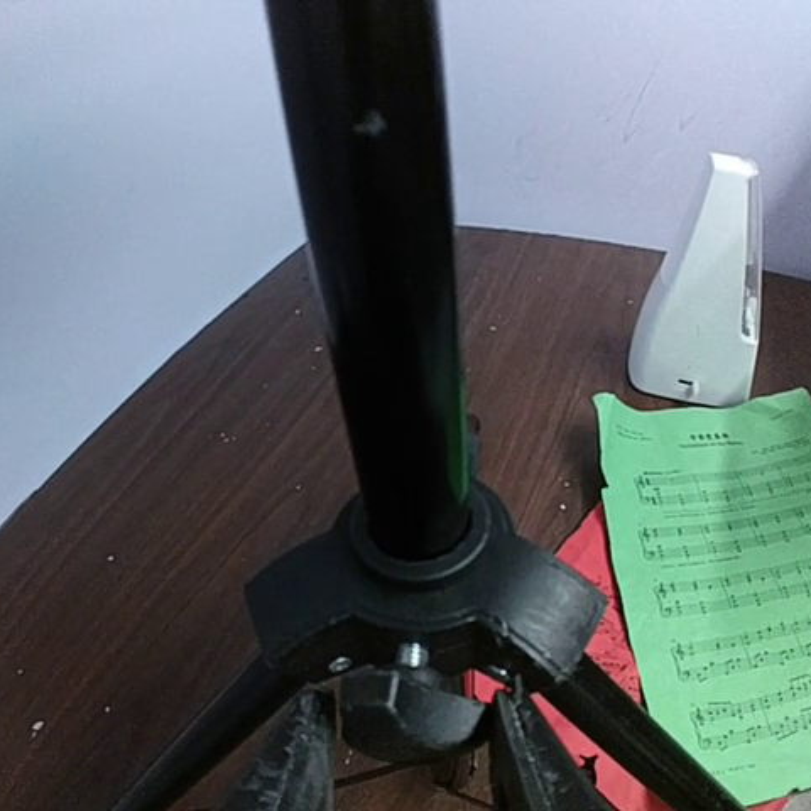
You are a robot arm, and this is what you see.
**Relative to my fingertips, how far to the side is the red paper page located at (583,549)? In millimetres, please. Positive means left.**
-108

**27mm forward along the gripper axis — would that still leave it short of the black metal tripod music stand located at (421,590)? Write 1 for yes and 0 for no.**
0

**Check the wrist cam and decide if the hand goes up or down to aim at the black metal tripod music stand.**
up

**remaining gripper advance to the red paper page located at (583,549)? In millimetres, please.**
217

**Straight-line distance, gripper fingertips to the green paper page located at (783,646)? In millimetres, please.**
295

